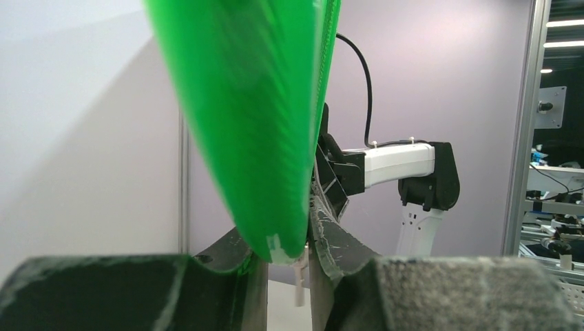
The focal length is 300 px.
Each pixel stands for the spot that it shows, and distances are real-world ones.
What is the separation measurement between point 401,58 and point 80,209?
37.20 inches

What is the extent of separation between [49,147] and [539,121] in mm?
1271

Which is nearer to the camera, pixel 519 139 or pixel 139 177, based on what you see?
pixel 519 139

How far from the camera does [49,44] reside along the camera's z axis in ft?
2.113

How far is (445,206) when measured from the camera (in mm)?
524

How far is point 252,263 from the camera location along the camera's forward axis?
70 millimetres

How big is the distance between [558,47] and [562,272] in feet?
2.543

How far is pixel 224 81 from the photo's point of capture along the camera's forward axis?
0.056m

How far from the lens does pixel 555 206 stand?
2.776ft

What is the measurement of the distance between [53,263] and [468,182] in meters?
0.921

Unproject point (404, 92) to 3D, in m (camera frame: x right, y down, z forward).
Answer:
(0.316, -0.209, 0.837)

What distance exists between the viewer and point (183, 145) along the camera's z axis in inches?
42.56

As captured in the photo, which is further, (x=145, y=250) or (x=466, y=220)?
(x=145, y=250)

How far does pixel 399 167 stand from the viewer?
0.472m

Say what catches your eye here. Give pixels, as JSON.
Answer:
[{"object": "green cable", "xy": [262, 137]}]

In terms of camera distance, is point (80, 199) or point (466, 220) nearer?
point (80, 199)

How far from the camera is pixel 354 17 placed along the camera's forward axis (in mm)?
862

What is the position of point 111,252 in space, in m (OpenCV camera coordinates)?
(-0.518, 0.245, 0.835)
